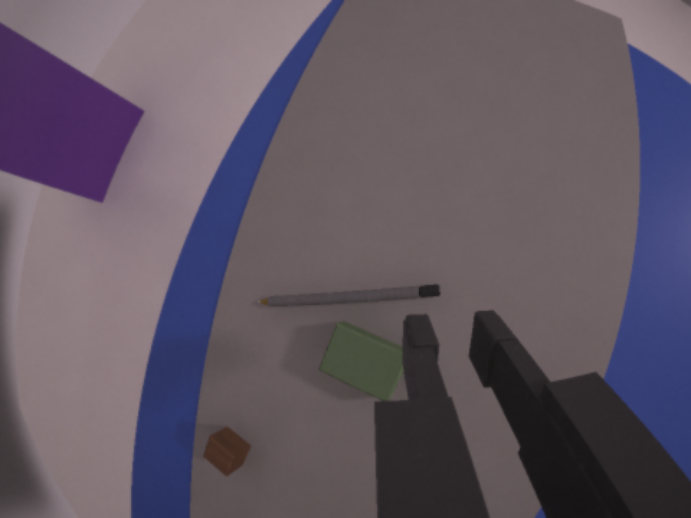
I want to know how far the block at (363, 360) is from the pen at (353, 297).
Options: 1.6 inches | 3.2 inches
1.6 inches
The block at (363, 360) — depth?
Options: 4.3 inches | 6.9 inches
6.9 inches
how far between pixel (151, 515) and pixel (573, 370)
Options: 32.0 inches | 19.8 inches
19.8 inches
Camera-to-pen at (353, 297) range?
Options: 1.3 inches | 2.4 inches | 7.6 inches | 4.3 inches
7.6 inches
What's the depth of pixel (573, 370) in this frame?
Options: 5.9 inches | 3.4 inches
5.9 inches
